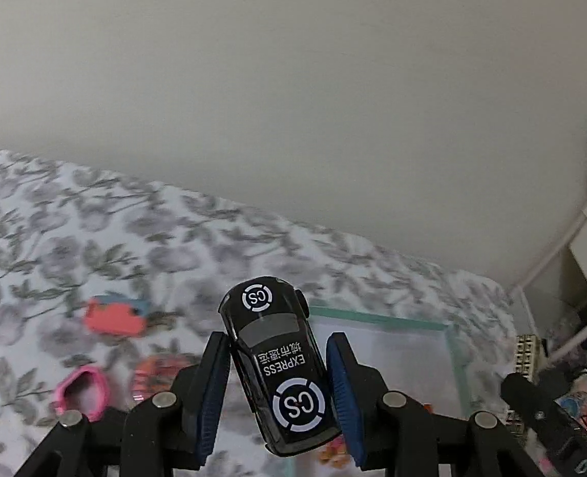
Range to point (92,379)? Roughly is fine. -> Close to 24 cm.
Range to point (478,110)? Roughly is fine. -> Close to 39 cm.
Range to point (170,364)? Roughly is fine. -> Close to 26 cm.
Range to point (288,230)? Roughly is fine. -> Close to 48 cm.
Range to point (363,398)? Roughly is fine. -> Close to 8 cm.
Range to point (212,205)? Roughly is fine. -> Close to 47 cm.
